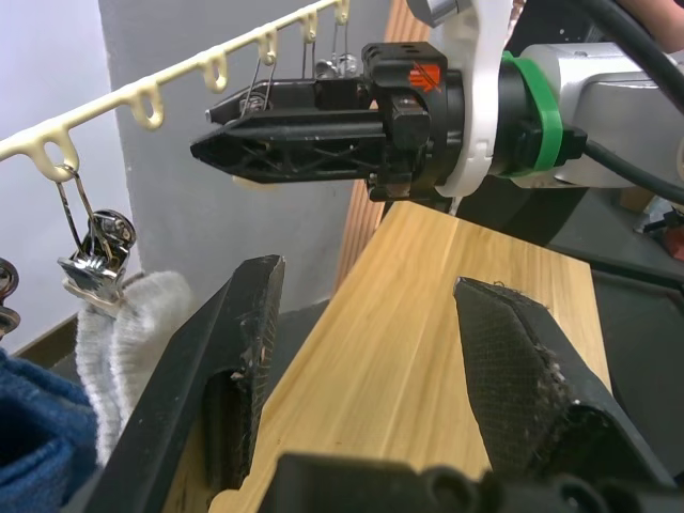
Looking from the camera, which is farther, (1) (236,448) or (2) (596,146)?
(2) (596,146)

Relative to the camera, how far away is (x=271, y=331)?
0.266ft

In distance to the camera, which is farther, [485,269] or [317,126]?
[485,269]

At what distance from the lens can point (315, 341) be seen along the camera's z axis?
0.436m

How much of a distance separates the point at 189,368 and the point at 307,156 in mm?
102

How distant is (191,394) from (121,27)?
0.898 m

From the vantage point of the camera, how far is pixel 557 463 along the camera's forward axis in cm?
6.4

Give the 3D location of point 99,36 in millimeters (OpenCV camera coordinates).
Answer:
(-448, -407, 773)

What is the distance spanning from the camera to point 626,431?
0.191 feet

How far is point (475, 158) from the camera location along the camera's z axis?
0.160 m

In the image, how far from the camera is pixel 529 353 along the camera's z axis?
70 mm

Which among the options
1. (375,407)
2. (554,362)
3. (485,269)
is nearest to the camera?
(554,362)

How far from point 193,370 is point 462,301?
2.56 inches

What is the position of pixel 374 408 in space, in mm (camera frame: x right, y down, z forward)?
(30, 137, 377)

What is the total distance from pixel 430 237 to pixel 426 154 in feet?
1.484

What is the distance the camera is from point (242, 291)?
0.078 meters

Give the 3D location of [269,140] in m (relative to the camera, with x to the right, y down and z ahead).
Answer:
(-0.024, -0.039, 0.143)

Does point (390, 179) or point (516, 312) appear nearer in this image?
point (516, 312)

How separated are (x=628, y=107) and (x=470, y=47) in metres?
0.078

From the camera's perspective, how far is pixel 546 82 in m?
0.165

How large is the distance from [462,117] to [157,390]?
14.0 cm

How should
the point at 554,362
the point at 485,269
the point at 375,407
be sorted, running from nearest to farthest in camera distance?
the point at 554,362, the point at 375,407, the point at 485,269

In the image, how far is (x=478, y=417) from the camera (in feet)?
0.283
